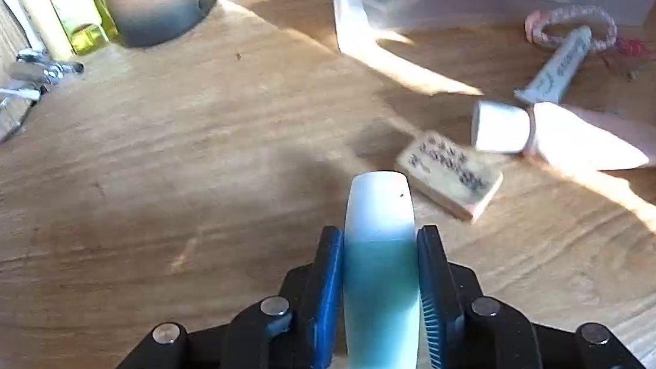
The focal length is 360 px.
Q: Sweeping upward from the bottom border of the picture, would the teal-and-white tube seen at 380,236 be reached before the pink tube seen at 589,136?
A: yes
Q: After turning this image a quarter turn clockwise, is the teal-and-white tube seen at 380,236 above or below the pink tube seen at 589,136?
A: above
Q: If a sheet were pulled sideways across the picture so it covered the pink tube seen at 589,136 before the small printed block seen at 450,172, which side would it come from, left or right?
A: right
Q: Of the two sideways gaps around the small printed block seen at 450,172, is the gap to the left border the smaller one?
A: no
